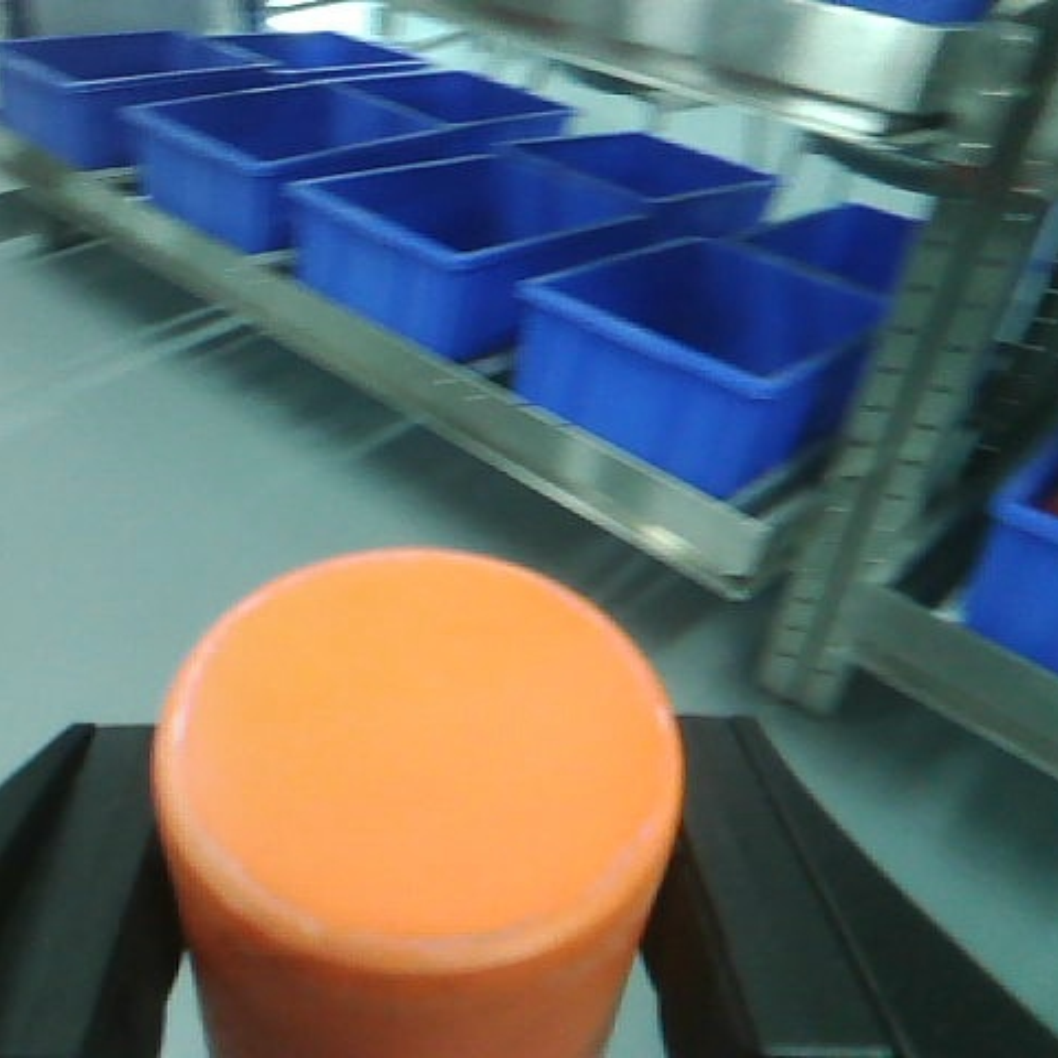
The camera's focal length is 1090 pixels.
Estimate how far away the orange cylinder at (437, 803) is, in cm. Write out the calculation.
True size ≈ 4.9 cm
Opposite edges: (153, 803), (684, 803)
Size in pixels = 684 - 153 = 531 px
Distance = focal length * true size / size in pixels = 1090 * 4.9 / 531 = 10.1 cm
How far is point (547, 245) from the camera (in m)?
1.563
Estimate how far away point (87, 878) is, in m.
0.098
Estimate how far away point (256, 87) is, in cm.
210.4
